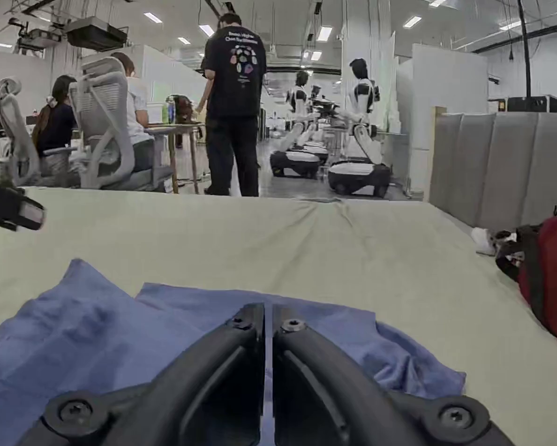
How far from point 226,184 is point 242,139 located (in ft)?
1.088

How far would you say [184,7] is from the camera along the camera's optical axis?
5054 millimetres

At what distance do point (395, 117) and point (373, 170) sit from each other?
3.349 ft

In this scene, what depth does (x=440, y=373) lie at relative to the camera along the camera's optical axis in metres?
0.232

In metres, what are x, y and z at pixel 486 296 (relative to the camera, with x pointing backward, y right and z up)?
(-0.376, 0.371, -0.145)

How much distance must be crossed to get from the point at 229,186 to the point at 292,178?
6.329ft

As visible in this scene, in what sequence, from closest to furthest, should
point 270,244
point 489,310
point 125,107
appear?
point 489,310 < point 270,244 < point 125,107

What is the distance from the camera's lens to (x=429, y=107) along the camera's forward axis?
2445 millimetres

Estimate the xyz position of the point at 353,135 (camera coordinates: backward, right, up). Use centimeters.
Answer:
(-281.1, 85.5, 97.0)

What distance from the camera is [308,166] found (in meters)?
3.625

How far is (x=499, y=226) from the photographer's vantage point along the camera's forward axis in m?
0.549

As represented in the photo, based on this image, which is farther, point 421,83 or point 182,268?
point 421,83

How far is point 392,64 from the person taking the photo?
2.935 meters

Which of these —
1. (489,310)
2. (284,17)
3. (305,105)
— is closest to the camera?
(489,310)

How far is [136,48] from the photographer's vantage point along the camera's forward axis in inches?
201.62

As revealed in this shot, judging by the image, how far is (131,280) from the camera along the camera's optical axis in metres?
0.418

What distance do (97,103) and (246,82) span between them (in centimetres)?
92.5

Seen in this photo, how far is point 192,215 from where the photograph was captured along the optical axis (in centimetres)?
74.8

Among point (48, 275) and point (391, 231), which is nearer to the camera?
point (48, 275)

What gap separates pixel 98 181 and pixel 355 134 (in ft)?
8.219

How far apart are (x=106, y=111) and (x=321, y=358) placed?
1484 mm

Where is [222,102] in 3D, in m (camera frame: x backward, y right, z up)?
(-1.579, -0.368, 0.770)

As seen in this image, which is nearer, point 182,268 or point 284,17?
point 182,268
